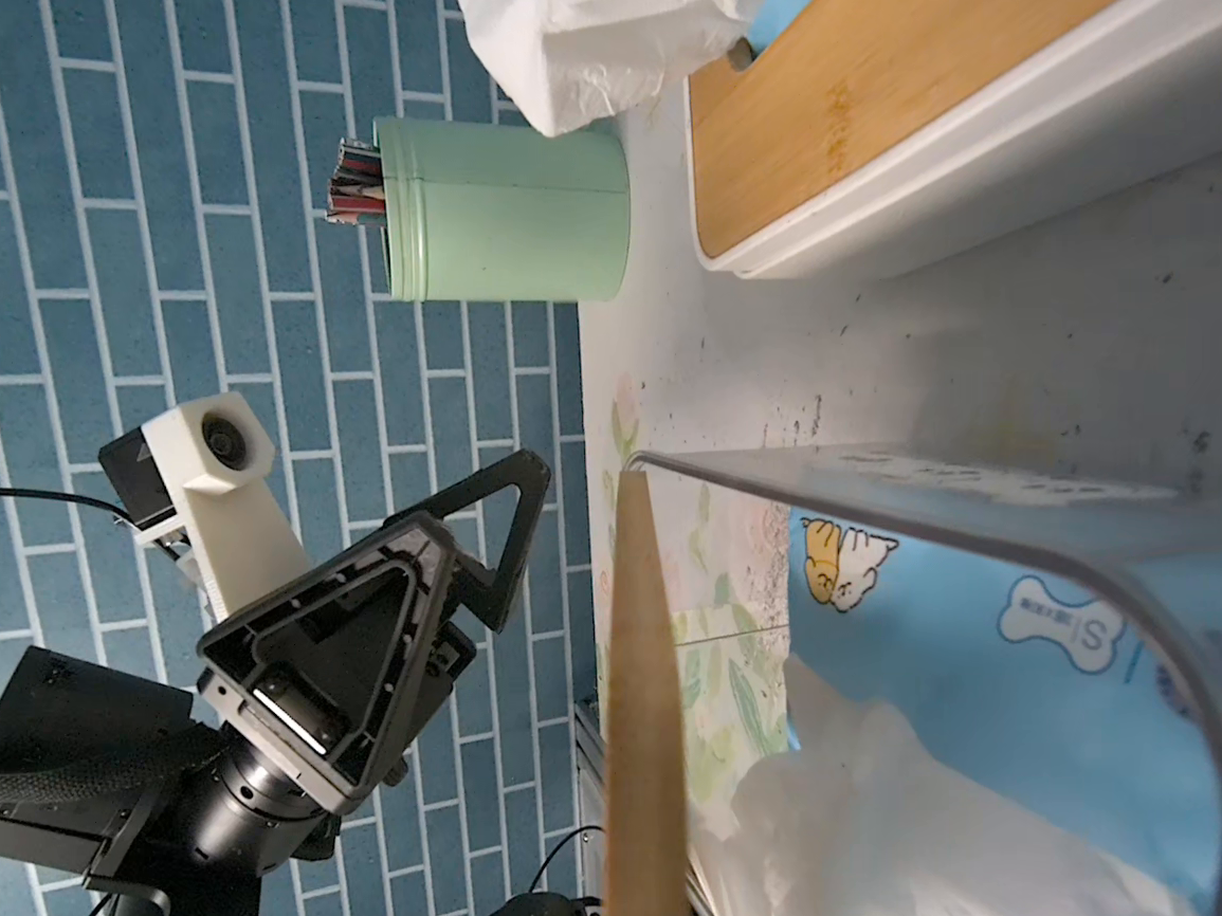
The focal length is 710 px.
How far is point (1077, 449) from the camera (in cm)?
19.5
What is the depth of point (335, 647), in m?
0.21
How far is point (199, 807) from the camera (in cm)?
28.7
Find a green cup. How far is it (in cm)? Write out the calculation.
Position in the image: (508, 206)
Endpoints: (387, 209), (628, 209)
Apparent size = 628 - 387 = 241 px
Physical size ~ 15.4 cm
Depth = focal length * physical size / apparent size = 710 * 15.4 / 241 = 45.4 cm
